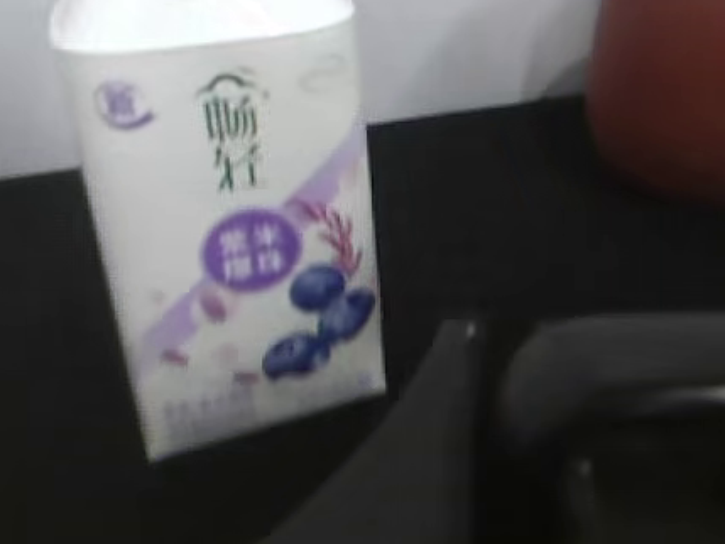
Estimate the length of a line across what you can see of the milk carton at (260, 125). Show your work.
Real span ≈ 5.3 cm
Opposite edges: (81, 168), (360, 102)
Span in the image = √((360 − 81)² + (168 − 102)²) = 287 px
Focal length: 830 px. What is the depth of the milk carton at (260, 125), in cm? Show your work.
Depth = focal length × real span ÷ span in the image = 830 × 5.3 ÷ 287 = 15.3 cm
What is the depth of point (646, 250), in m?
0.248
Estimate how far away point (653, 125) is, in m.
0.265
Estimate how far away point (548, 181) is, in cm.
28.7
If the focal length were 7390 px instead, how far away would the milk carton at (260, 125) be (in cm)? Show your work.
Depth = focal length × real span ÷ span in the image = 7390 × 5.3 ÷ 287 = 136.5 cm
